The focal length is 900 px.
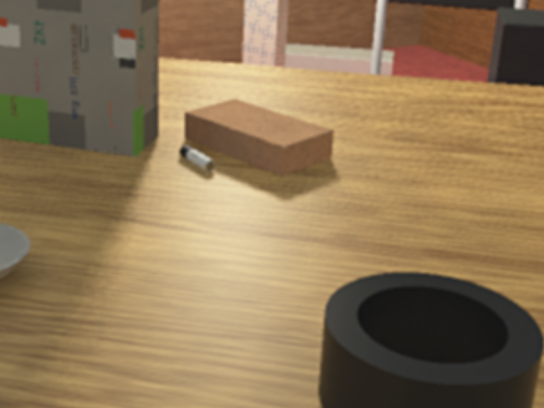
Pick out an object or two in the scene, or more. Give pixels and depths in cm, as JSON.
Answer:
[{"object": "box", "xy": [259, 136], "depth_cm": 78.6}]

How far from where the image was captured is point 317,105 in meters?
0.965

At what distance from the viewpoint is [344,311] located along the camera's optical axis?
0.478 meters

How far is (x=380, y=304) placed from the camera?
50.5cm

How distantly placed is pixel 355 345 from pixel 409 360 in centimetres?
2.7

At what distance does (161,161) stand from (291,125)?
0.401ft

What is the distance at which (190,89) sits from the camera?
1.001 m

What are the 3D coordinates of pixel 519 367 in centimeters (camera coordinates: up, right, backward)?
(-7.7, 11.7, -44.0)

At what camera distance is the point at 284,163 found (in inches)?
30.38

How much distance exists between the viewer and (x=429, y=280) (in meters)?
0.515

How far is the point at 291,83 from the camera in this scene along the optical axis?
1037 mm

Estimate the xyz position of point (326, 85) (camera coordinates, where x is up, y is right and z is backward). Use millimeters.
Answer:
(136, 62, -1036)

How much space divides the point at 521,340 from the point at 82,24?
472 millimetres

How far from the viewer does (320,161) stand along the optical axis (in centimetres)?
80.9
